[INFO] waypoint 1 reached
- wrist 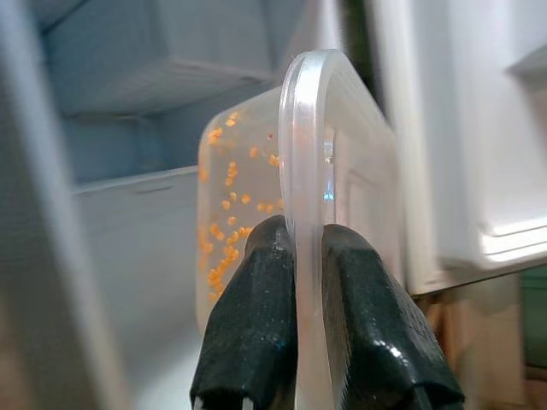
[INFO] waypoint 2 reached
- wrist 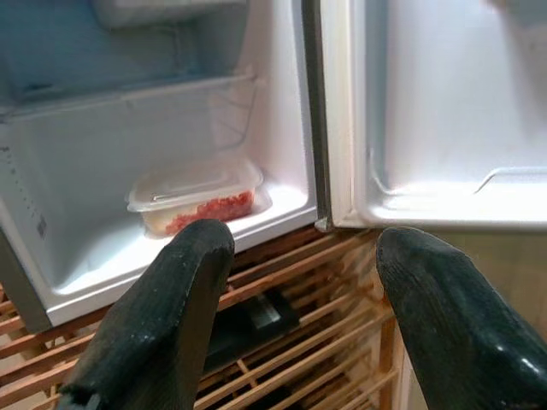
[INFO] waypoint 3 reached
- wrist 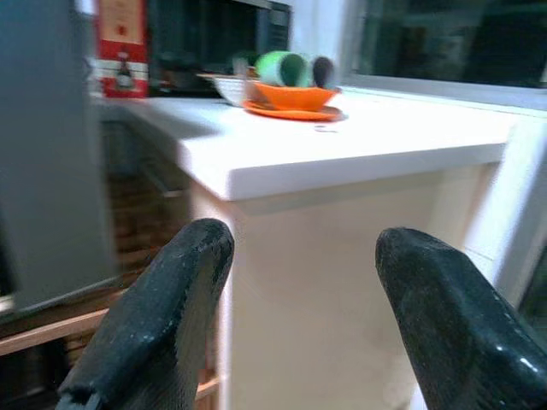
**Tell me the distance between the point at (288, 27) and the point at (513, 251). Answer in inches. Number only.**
35.7

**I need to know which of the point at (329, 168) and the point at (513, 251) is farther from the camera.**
point at (513, 251)

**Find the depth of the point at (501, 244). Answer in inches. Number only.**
26.8

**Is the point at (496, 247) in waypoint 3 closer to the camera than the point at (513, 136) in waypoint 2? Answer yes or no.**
No.

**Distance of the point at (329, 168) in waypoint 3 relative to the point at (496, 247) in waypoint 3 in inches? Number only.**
19.4

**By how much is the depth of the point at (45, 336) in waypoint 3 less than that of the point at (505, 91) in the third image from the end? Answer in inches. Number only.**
2.8

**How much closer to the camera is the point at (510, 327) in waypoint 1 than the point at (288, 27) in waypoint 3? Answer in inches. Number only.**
10.4

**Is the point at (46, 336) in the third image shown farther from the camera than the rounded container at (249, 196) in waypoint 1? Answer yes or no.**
Yes.

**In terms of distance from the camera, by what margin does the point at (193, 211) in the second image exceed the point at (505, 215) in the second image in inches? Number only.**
5.5

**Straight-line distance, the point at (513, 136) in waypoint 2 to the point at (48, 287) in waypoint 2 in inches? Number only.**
20.1

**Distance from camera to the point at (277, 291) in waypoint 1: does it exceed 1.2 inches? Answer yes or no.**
Yes.

